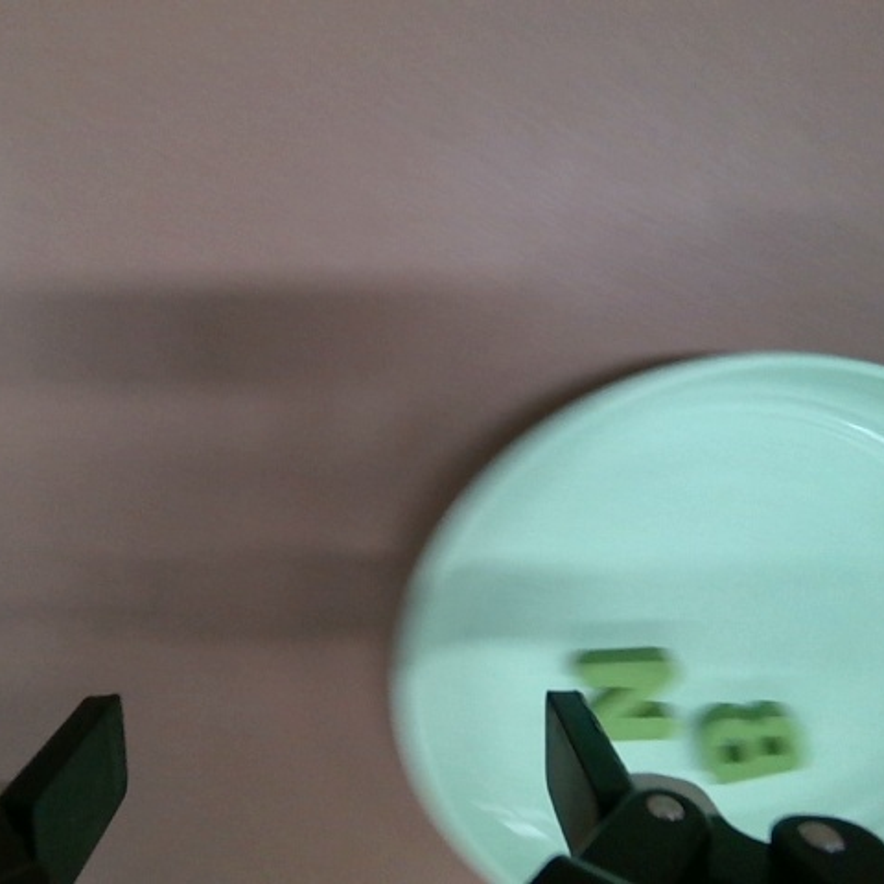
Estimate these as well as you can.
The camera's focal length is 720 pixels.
does the gripper need to shift left to line up with the green letter located at 628,676
Format: JSON
Answer: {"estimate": false}
does the green plate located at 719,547 fall within 0.06 m of gripper tips
Format: JSON
Answer: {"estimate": false}
How far ahead of the fingertips, along the approach axis, is the green letter located at 628,676, in m? Format: JSON
Answer: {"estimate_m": 0.057}
